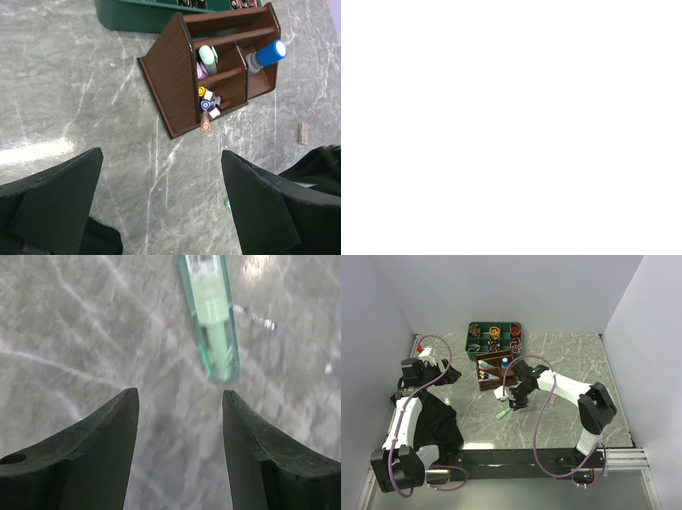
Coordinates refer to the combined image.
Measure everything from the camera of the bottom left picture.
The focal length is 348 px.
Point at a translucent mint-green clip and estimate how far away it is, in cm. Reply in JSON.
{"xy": [211, 308], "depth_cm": 20.1}
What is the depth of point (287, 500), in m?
0.049
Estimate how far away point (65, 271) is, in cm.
20.8
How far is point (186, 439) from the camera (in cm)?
23.0
